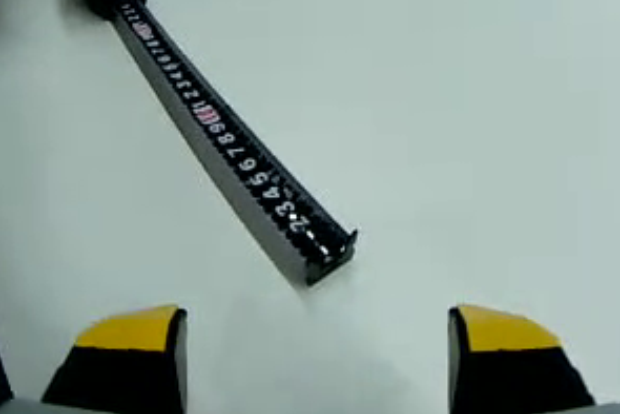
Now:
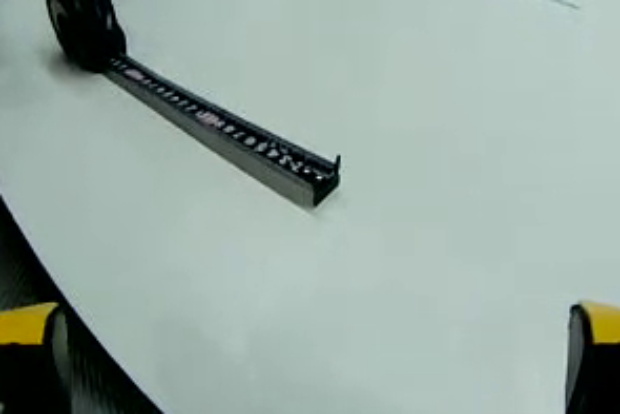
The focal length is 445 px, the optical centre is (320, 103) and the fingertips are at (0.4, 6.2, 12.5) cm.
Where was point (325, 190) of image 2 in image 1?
[328, 267]
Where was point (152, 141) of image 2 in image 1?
[136, 130]
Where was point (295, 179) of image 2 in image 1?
[290, 242]
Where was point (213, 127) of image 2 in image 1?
[207, 130]
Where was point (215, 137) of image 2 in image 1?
[207, 146]
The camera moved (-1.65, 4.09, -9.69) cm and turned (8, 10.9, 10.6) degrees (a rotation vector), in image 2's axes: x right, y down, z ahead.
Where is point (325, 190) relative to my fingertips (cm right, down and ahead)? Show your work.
Same point in image 1: (328, 267)
Lens distortion: small
Corrected for the turn = (328, 267) rotated by (-8, -10.9, -10.6) degrees = (279, 347)
Shift in y = 347 - 190 = 157 px
Pixels from centre = 347 - 103 = 244 px
Depth = (focal length * move down - pixels from centre * move ahead) / shift = (445 * 4.09 - 244 * (-9.69)) / 157 = (1820.05 - (-2364.36)) / 157 = 4184.41 / 157 = 26.7 cm
Right of the camera = (x - centre x) * depth / focal length = (325 - 320) * 26.7 / 445 = 0.3 cm
Down from the camera = (y - centre y) * depth / focal length = (190 - 103) * 26.7 / 445 = 5.2 cm
From the fingertips = (right, down, depth) - fingertips = (0.3, 5.2, 26.7) - (0.4, 6.2, 12.5) = (-0.1, -1.0, 14.2) cm
Would the fingertips close on that exact spot? no
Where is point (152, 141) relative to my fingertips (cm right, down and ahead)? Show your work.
Same point in image 1: (136, 130)
Lens distortion: small
Corrected for the turn = (136, 130) rotated by (-8, -10.9, -10.6) degrees = (37, 246)
Shift in x = 37 - 152 = -115 px
Pixels from centre = 37 - 320 = -283 px
Depth = (focal length * move right - pixels from centre * move ahead) / shift = (445 * (-1.65) - (-283) * (-9.69)) / (-115) = (-734.25 - 2742.27) / (-115) = -3476.52 / (-115) = 30.2 cm
Right of the camera ≈ -12.1 cm
Down from the camera ≈ 2.7 cm
From the fingertips = (right, down, depth) - fingertips = (-12.1, 2.7, 30.2) - (0.4, 6.2, 12.5) = (-12.5, -3.5, 17.7) cm
Would the fingertips close on that exact spot? no
